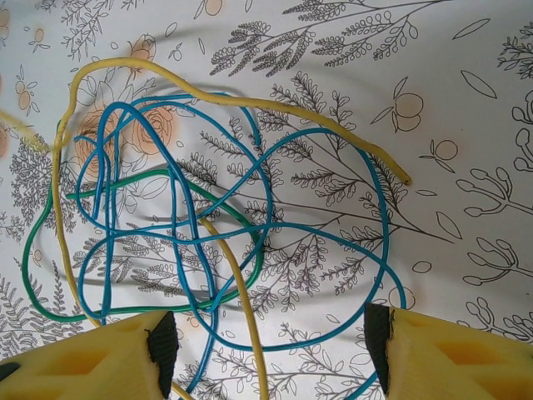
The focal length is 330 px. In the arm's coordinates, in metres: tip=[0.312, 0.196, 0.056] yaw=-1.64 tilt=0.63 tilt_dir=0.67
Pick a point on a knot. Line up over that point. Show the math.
Knot: at (191, 225)
Going straight down, the gripper lands at: (318, 288)
Gap right in the image ≈ -0.052 m
Gap up in the image ≈ 0.025 m
Image right, in the arm's axes = (cos(yaw), sin(yaw)) = (cos(-1.64), sin(-1.64)) = (-0.069, -0.998)
Image up, in the arm's axes = (-sin(yaw), cos(yaw)) = (0.998, -0.069)
Move = gap right * image right + gap up * image up = -0.052 * (-0.069, -0.998) + 0.025 * (0.998, -0.069) = (0.029, 0.050) m
New position = tip + move = (0.312, 0.196) + (0.029, 0.050) = (0.341, 0.246) m
Distance to move = sqrt(0.029^2 + 0.050^2) = 0.058 m
Lined up already (within 0.02 m)? 0.058 >= 0.02, so no
